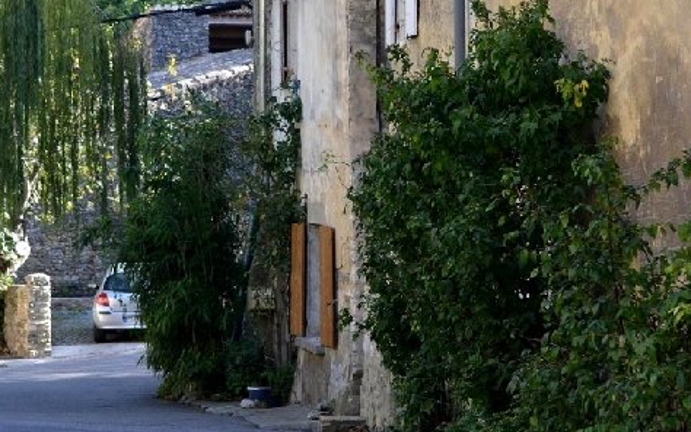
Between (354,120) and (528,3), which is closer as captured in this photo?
(528,3)

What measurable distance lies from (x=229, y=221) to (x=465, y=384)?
10026 millimetres

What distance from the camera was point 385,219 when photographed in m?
10.3

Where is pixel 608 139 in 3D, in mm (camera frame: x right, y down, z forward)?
(1438, -418, 8868)

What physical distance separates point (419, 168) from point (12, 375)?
17358 millimetres

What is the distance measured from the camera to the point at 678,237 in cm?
793

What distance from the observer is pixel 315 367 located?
1721cm

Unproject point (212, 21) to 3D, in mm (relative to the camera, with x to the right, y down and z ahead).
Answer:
(-3289, -4797, 39930)

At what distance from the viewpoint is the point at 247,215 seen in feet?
65.8

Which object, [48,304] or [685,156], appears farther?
[48,304]

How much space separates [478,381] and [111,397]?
12076mm

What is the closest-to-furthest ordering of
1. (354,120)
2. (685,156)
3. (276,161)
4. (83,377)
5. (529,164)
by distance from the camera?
1. (685,156)
2. (529,164)
3. (354,120)
4. (276,161)
5. (83,377)

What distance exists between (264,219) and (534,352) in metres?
9.34

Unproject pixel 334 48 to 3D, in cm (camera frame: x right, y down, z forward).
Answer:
(-11, -166, 1611)

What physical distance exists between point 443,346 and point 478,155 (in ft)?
4.37

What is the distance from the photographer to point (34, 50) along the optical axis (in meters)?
26.1

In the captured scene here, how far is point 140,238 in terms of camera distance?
62.6 ft

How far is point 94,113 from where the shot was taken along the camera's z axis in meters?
27.1

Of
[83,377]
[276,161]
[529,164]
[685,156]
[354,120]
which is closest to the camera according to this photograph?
[685,156]

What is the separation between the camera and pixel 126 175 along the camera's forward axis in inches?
1005

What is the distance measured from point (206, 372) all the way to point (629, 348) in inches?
480

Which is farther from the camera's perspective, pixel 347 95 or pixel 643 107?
pixel 347 95

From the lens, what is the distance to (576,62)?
922cm
